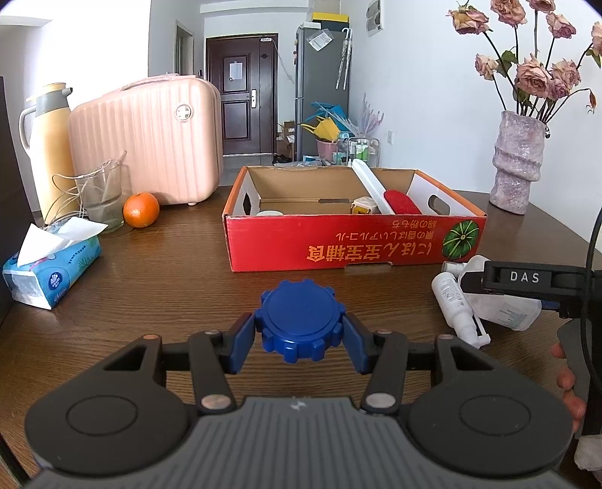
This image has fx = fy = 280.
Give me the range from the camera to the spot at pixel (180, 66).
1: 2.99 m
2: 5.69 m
1: 2.99 m
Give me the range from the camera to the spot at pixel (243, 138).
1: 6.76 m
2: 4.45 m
2: 4.45 m
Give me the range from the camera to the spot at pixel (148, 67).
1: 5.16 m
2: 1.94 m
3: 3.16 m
2: 1.94 m
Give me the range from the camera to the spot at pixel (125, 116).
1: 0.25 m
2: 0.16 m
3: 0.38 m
3: 0.38 m
